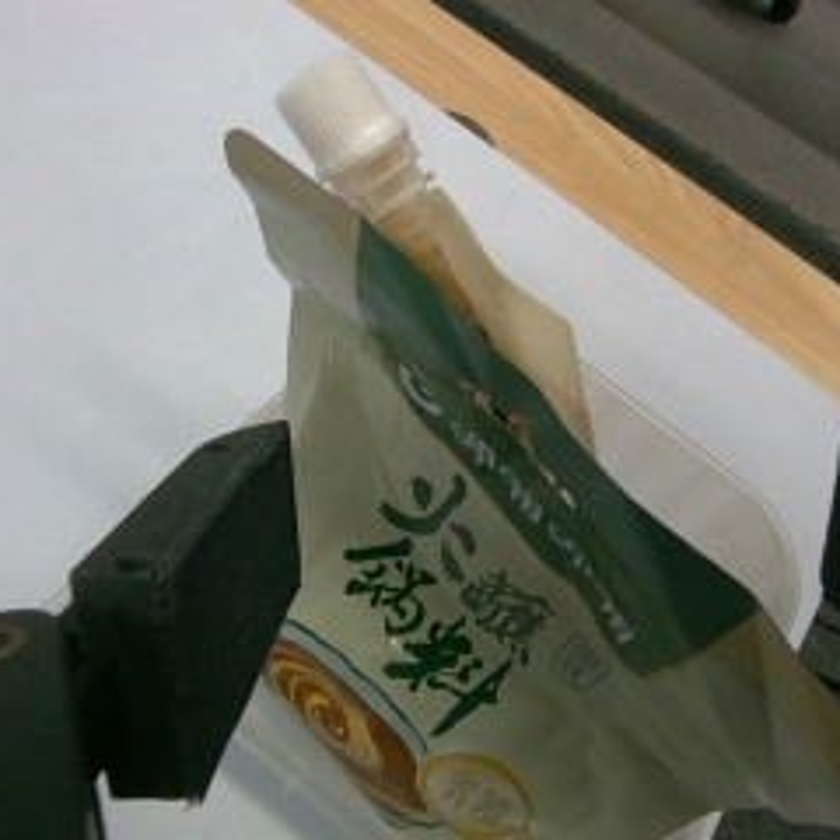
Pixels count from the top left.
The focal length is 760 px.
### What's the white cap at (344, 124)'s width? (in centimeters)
1.6

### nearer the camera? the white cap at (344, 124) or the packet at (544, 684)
white cap

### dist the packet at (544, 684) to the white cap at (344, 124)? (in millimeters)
114

